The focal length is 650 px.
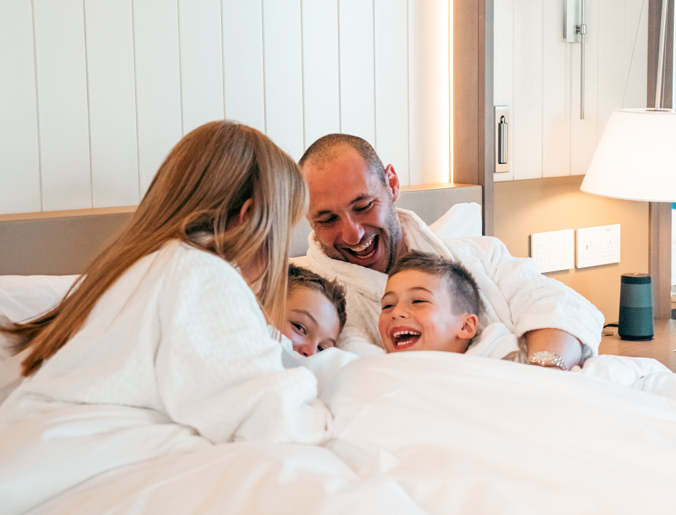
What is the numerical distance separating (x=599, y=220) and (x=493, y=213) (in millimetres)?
572

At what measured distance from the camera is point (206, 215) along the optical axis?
3.20 feet

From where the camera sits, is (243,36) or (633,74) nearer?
(243,36)

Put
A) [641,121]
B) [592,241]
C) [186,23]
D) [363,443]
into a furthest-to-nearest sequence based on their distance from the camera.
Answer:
[592,241] → [641,121] → [186,23] → [363,443]

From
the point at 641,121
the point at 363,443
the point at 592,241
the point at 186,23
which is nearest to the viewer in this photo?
the point at 363,443

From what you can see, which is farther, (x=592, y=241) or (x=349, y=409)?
(x=592, y=241)

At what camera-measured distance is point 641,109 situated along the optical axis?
210 centimetres

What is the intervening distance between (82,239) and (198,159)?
0.58 m

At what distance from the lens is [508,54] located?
7.07 ft

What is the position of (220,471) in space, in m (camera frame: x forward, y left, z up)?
(0.73, 0.13, -0.24)

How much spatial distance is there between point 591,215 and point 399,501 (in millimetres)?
1963

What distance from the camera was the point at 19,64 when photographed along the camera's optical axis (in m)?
1.46

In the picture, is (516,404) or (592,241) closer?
(516,404)

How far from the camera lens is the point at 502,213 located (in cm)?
218

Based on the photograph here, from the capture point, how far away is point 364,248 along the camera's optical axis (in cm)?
159

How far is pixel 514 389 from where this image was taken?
913mm

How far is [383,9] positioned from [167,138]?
30.9 inches

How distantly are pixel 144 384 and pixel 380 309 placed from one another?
2.47 feet

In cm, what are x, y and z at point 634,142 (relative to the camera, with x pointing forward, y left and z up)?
(197, -89, 35)

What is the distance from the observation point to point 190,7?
1.65 m

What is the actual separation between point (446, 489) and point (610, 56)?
212 cm

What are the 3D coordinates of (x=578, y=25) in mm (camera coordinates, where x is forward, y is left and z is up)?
(2264, -831, 802)

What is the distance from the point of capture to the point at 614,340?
2.03 metres
